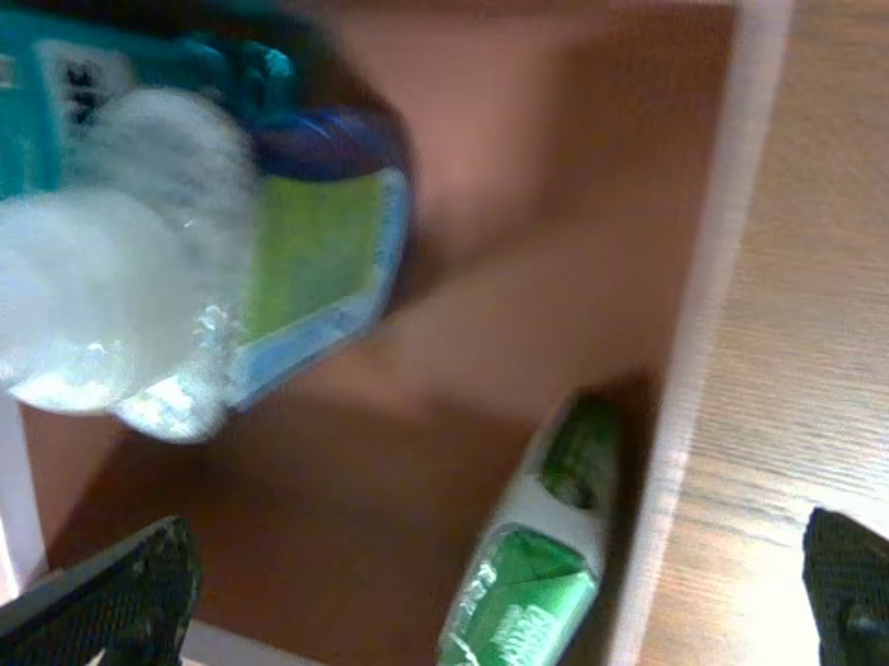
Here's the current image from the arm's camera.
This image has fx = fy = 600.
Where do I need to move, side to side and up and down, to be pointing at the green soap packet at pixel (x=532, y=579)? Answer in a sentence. To aim the arm at the green soap packet at pixel (x=532, y=579), jog it 0.4 inches to the right and 1.6 inches down.
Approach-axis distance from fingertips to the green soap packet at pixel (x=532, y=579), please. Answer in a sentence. The axial distance from the jaws to the green soap packet at pixel (x=532, y=579) is 1.3 inches.
